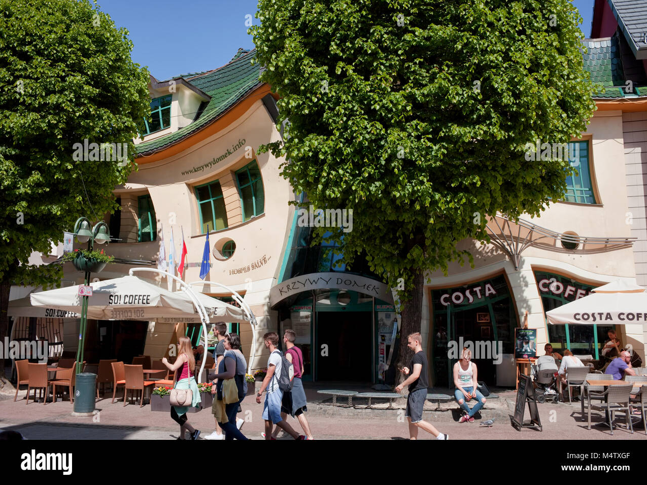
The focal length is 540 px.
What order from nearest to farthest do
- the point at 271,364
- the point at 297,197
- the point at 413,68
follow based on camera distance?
the point at 271,364 < the point at 413,68 < the point at 297,197

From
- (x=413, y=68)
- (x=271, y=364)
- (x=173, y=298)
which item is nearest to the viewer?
(x=271, y=364)

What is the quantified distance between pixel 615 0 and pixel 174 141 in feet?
55.5

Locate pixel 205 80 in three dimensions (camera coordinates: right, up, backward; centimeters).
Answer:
(-542, 747, -2500)

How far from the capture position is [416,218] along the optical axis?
37.7 feet

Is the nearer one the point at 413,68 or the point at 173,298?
the point at 413,68

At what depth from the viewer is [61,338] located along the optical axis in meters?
24.2

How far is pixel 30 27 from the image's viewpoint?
48.9 ft

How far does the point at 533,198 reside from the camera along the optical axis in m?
11.9

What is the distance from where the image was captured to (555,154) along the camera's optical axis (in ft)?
37.6

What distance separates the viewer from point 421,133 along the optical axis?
36.1 feet

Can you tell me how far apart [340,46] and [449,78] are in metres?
2.41

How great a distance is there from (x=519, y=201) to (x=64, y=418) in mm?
10943

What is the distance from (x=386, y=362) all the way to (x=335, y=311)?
9.02 ft

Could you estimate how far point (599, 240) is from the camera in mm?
15989

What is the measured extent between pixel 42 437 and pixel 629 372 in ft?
37.6

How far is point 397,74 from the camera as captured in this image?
1125 cm

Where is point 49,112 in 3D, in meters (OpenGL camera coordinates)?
(-7.44, 3.54, -14.78)

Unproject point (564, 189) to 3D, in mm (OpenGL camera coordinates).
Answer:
(5672, 1239, -12771)

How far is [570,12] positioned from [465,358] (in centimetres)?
796
